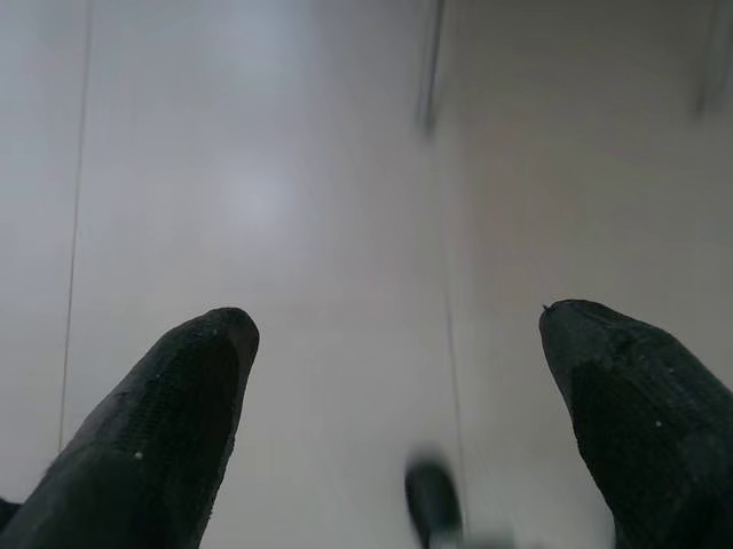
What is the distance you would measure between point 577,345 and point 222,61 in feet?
3.07

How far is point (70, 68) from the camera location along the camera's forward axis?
860mm

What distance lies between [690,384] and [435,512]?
2.202 ft

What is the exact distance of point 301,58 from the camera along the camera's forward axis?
0.86 meters

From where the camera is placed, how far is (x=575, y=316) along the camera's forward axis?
0.285 feet

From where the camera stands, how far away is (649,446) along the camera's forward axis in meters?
0.06

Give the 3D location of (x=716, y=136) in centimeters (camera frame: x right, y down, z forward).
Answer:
(63.0, -24.9, 86.3)

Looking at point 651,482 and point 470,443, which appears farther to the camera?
point 470,443

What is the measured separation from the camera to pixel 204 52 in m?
0.87

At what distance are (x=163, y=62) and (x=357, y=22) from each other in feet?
1.21

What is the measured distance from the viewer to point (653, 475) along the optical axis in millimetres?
63

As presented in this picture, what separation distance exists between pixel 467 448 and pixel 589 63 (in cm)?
73.0

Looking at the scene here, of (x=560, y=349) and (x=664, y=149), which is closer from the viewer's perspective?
(x=560, y=349)

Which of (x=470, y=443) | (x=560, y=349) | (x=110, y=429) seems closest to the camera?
(x=110, y=429)

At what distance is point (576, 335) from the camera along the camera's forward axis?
0.274 ft

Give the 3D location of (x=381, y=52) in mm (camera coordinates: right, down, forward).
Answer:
(16, -399, 849)

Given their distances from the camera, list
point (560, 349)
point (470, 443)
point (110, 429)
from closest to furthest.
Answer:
point (110, 429) < point (560, 349) < point (470, 443)

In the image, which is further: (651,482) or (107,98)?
(107,98)

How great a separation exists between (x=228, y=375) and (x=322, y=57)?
88.0 cm

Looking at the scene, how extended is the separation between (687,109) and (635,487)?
3.362ft

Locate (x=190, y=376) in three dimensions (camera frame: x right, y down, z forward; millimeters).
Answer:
(-28, 16, 71)

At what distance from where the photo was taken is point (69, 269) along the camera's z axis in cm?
75.6

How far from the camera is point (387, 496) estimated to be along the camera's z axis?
643mm
